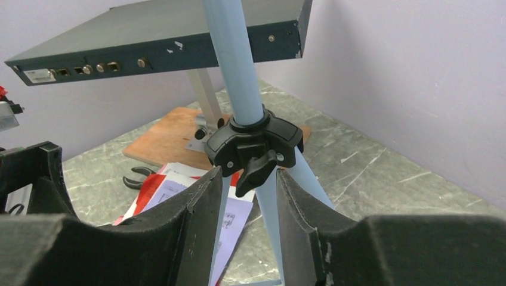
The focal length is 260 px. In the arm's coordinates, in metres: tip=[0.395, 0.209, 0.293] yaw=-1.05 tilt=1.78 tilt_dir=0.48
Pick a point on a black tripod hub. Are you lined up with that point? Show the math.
Black tripod hub: pixel (253, 148)
Where the gripper would land if it went straight down: (248, 177)
Offset right in the image ~ 0.005 m
Offset up in the image ~ 0.015 m
Image right, in the arm's axes = (cos(yaw), sin(yaw)) = (cos(-1.05), sin(-1.05)) = (0.498, -0.867)
Image up, in the arm's axes = (-sin(yaw), cos(yaw)) = (0.867, 0.498)
Move = offset right * image right + offset up * image up = 0.005 * (0.498, -0.867) + 0.015 * (0.867, 0.498) = (0.015, 0.003) m
Goal = tip + move = (0.395, 0.209) + (0.015, 0.003) = (0.410, 0.212) m
Distance to move = sqrt(0.015**2 + 0.003**2) = 0.015 m
Lined up (within 0.02 m)? 0.015 < 0.02, so yes
